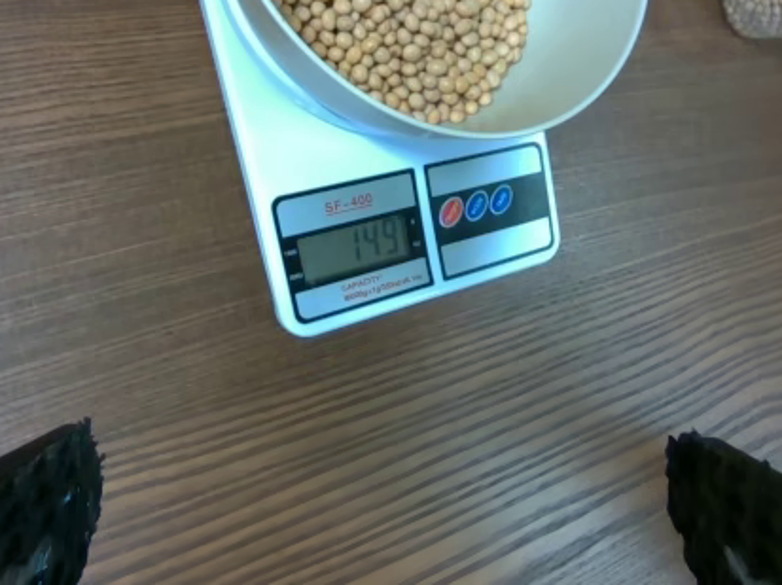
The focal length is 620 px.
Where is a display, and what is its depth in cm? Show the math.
Location: (349, 250)
Edges: (301, 264), (406, 234)
Span in the image = sqrt((406 - 301)**2 + (264 - 234)**2) = 109 px
Physical span ~ 5.0 cm
Distance from the camera = focal length * physical span / span in the image = 620 * 5.0 / 109 = 28.4 cm
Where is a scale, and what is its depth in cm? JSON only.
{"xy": [400, 218], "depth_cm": 27.9}
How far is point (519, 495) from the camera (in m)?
0.320
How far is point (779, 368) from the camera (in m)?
0.405
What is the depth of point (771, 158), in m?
0.413
